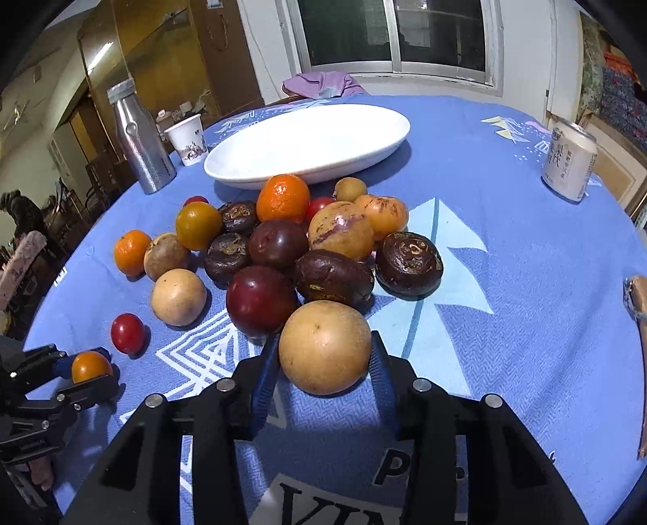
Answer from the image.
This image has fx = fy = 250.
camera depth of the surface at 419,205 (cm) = 19.4
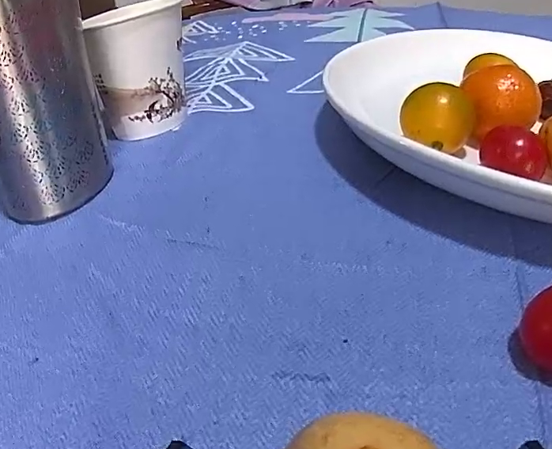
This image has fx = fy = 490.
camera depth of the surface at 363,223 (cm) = 20.9
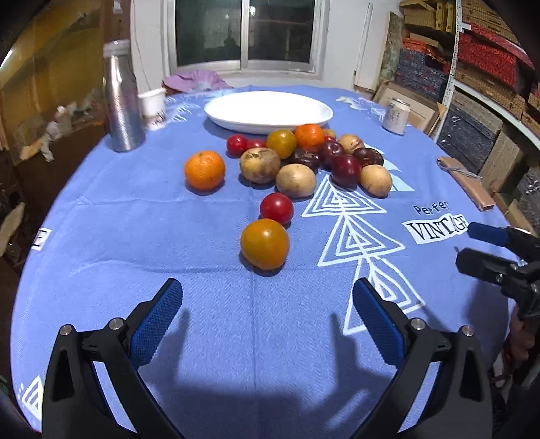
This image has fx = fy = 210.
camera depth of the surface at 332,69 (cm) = 121.7
